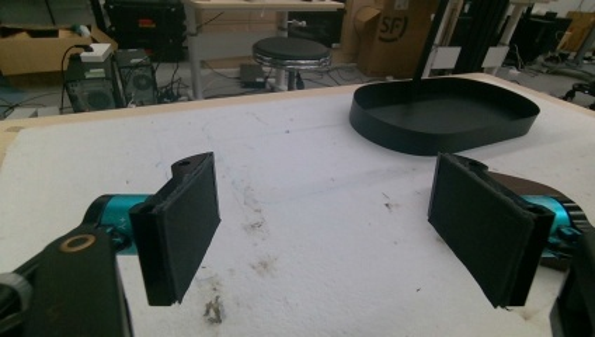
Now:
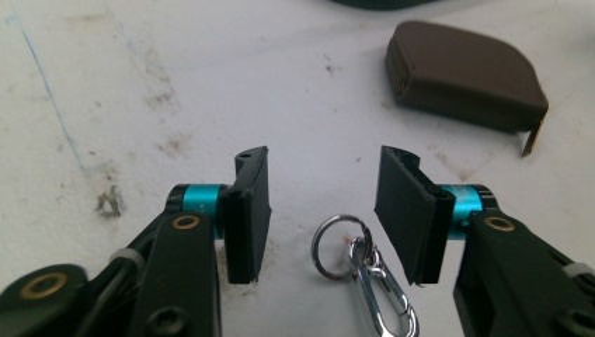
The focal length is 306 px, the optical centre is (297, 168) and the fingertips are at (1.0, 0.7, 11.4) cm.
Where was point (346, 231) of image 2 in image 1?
out of view
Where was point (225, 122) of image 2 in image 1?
[303, 248]
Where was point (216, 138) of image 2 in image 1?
[297, 261]
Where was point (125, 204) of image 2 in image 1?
[225, 312]
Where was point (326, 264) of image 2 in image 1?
out of view
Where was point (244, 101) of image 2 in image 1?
[318, 231]
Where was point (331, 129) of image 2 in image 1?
[392, 260]
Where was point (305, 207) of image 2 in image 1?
[372, 331]
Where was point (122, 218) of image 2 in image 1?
[223, 324]
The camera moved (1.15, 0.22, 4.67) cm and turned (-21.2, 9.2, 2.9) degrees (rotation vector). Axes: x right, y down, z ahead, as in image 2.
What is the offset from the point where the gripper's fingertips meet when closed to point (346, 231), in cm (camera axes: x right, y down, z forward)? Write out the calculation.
Same point in image 1: out of view, so can't triangulate
Estimated depth ≈ 15.5 cm
Right of the camera = (x - centre x) · depth / focal length = (346 - 297) · 15.5 / 306 = 2.5 cm
Down from the camera = (y - centre y) · depth / focal length = (231 - 168) · 15.5 / 306 = 3.2 cm
Offset = (right, down, depth) - fingertips = (2.5, 3.2, 15.5) - (1.0, 0.7, 11.4) = (1.5, 2.5, 4.1) cm
Would closing now pinch that exact spot? no
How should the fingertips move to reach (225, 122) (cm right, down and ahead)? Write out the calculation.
Same point in image 1: (303, 248)
Lens distortion: small
Corrected for the turn = (303, 248) rotated by (21.2, -9.2, -2.9) degrees = (255, 134)
Disparity in x = 255 - 225 = 30 px
Pixels from centre = 255 - 297 = -42 px
Depth = (focal length · move right - pixels from centre · move ahead) / disparity = (306 · 1.15 - (-42) · 4.67) / 30 = (351.9 - (-196.14)) / 30 = 548.04 / 30 = 18.3 cm
Right of the camera = (x - centre x) · depth / focal length = (225 - 297) · 18.3 / 306 = -4.3 cm
Down from the camera = (y - centre y) · depth / focal length = (122 - 168) · 18.3 / 306 = -2.8 cm
Offset = (right, down, depth) - fingertips = (-4.3, -2.8, 18.3) - (1.0, 0.7, 11.4) = (-5.3, -3.5, 6.9) cm
Would closing now pinch that exact spot? no
